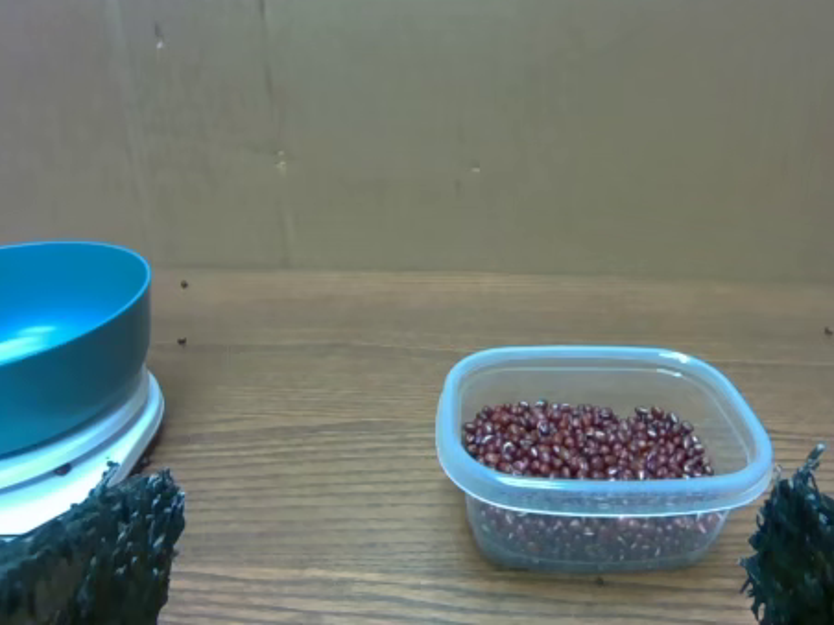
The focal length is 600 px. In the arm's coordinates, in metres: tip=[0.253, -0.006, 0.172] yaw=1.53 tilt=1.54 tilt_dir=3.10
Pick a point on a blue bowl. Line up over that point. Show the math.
Blue bowl: pixel (19, 318)
Spot straight below the gripper: below the picture
Error right in the picture ~ -0.302 m
Error up in the picture ~ 0.276 m
Picture right, in the arm's axes = (cos(yaw), sin(yaw)) = (cos(1.53), sin(1.53)) = (0.041, 0.999)
Picture up, in the arm's axes = (-sin(yaw), cos(yaw)) = (-0.999, 0.041)
Move = error right * picture right + error up * picture up = -0.302 * (0.041, 0.999) + 0.276 * (-0.999, 0.041) = (-0.288, -0.290) m
Goal = tip + move = (0.253, -0.006) + (-0.288, -0.290) = (-0.035, -0.296) m
Length of the move = sqrt((-0.288)**2 + (-0.290)**2) = 0.409 m
Lined up before the move (within 0.02 m)? 0.409 >= 0.02, so no
